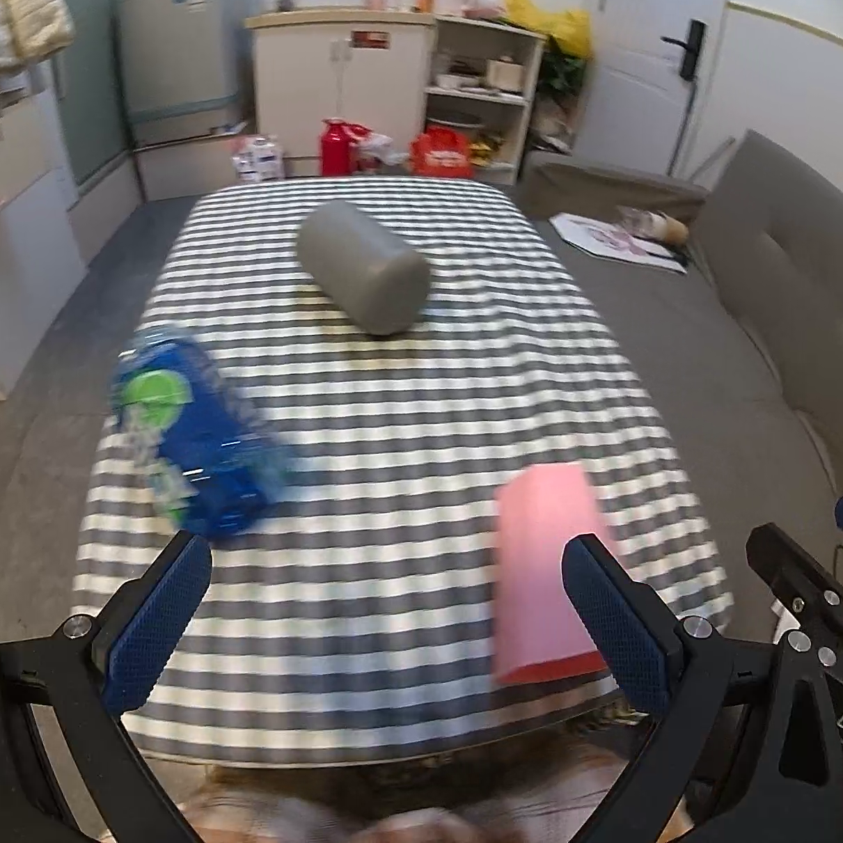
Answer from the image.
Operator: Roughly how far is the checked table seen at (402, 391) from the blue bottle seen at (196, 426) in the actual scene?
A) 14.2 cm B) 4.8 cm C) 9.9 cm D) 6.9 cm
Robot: A)
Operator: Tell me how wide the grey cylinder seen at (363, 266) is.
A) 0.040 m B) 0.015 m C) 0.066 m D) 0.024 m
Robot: C)
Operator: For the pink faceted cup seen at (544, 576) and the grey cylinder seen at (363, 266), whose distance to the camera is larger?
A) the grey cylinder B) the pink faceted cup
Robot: A)
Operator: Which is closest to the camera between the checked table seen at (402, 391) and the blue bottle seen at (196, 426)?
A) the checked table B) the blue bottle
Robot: B)
